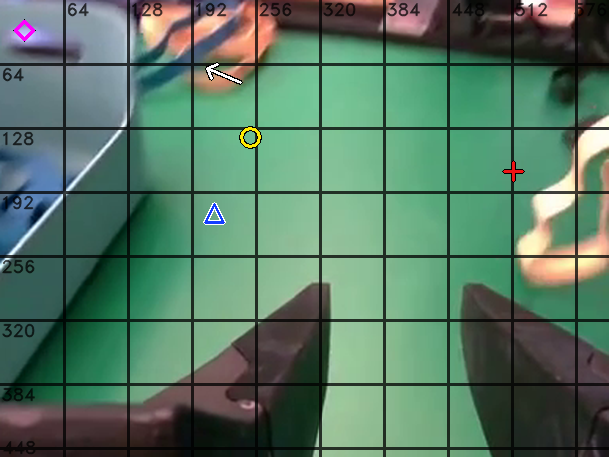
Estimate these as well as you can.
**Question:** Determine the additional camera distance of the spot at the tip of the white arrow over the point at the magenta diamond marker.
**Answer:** Roughly 15.2 cm farther from the camera.

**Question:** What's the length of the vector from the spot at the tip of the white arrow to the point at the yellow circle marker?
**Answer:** I'd say 12.5 cm.

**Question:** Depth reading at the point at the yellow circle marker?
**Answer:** That's 43.3 cm.

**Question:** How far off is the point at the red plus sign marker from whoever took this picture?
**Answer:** I'd estimate 38.9 cm.

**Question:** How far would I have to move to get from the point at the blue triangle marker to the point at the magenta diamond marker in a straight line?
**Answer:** approx 17.8 cm

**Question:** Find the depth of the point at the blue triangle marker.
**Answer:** The depth is 36.8 cm.

